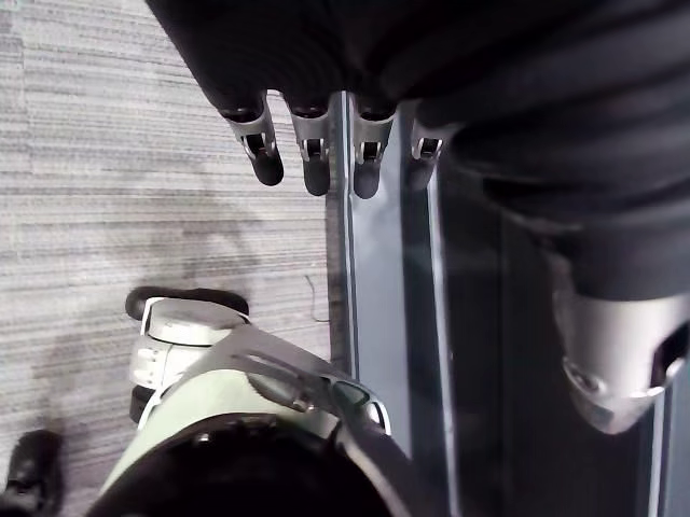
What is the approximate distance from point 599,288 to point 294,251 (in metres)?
0.597

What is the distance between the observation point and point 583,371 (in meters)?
0.089

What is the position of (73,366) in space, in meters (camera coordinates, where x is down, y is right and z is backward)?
(0.150, -0.432, -0.503)

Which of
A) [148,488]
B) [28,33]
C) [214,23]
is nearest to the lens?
[214,23]

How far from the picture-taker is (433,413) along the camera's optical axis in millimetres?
600

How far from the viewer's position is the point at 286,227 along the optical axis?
25.01 inches

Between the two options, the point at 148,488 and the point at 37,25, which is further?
the point at 37,25

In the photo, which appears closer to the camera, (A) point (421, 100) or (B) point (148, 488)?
(A) point (421, 100)

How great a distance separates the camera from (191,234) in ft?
1.862

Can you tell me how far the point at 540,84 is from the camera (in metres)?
0.051

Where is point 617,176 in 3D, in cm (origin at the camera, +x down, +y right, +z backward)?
(-1.6, 4.4, -5.6)

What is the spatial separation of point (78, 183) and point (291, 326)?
411 millimetres

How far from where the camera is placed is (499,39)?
49 millimetres

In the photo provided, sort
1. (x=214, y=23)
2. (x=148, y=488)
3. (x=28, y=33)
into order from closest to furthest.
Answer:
(x=214, y=23)
(x=148, y=488)
(x=28, y=33)

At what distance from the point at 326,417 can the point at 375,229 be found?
45.0 centimetres

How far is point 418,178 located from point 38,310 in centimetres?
60.7

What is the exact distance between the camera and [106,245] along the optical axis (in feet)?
1.700

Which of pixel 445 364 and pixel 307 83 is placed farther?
pixel 445 364

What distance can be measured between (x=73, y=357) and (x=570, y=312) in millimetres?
655

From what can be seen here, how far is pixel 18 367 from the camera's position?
1.563 feet

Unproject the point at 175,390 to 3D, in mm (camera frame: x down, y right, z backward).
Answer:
(59, -88, -160)

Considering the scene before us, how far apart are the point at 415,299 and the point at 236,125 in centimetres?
50.3

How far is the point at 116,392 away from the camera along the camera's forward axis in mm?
526
